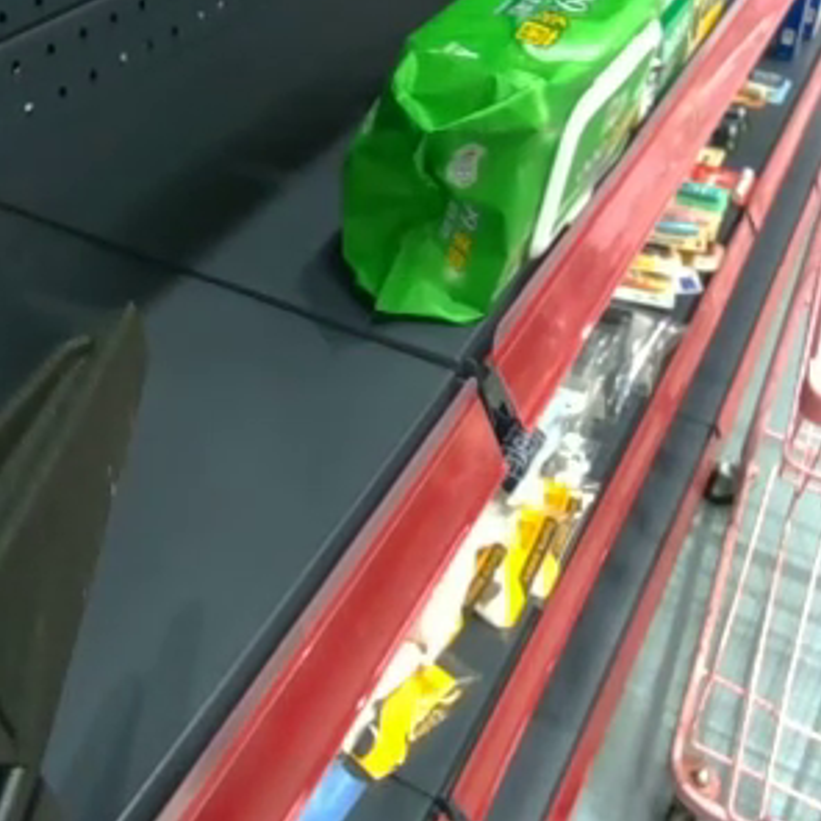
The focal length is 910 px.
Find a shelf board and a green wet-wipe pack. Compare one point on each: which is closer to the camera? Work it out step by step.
Shelf board: pixel (184, 395), depth ≈ 36.1 cm
Green wet-wipe pack: pixel (514, 104), depth ≈ 31.1 cm
Depths: 31.1 < 36.1
Closer: green wet-wipe pack
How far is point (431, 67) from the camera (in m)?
0.33
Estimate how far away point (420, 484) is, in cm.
32.8
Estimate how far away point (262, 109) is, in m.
0.54
